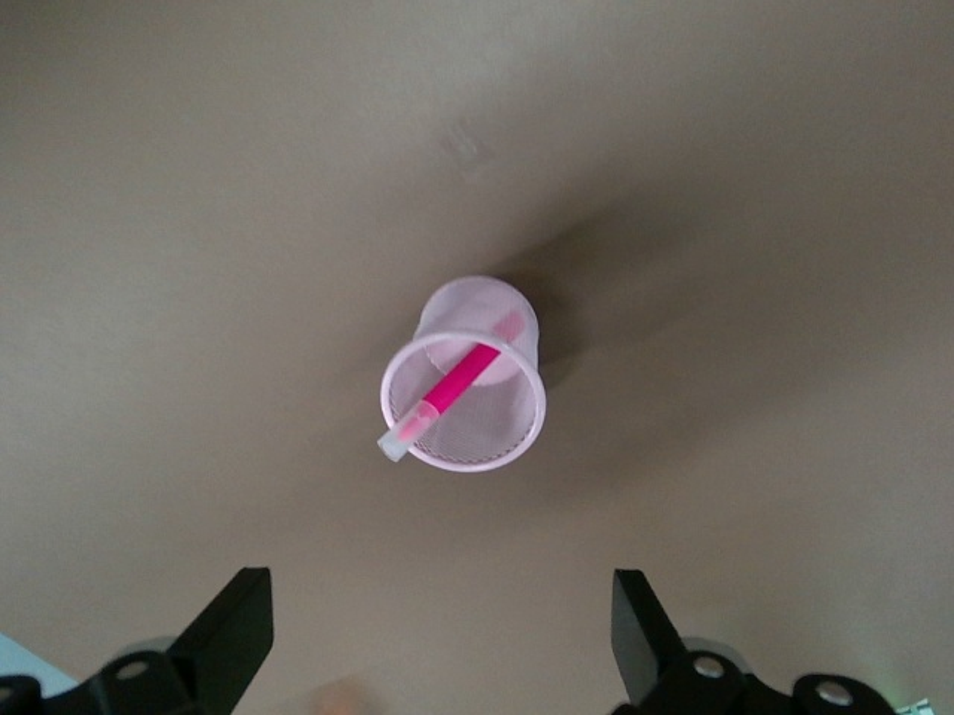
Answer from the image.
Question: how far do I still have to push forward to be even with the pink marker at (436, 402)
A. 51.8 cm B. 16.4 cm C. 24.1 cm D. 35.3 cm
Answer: B. 16.4 cm

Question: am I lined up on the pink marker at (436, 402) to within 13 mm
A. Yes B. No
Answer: B. No

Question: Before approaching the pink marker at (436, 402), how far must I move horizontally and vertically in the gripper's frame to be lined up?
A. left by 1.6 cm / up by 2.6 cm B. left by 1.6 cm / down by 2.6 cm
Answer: A. left by 1.6 cm / up by 2.6 cm

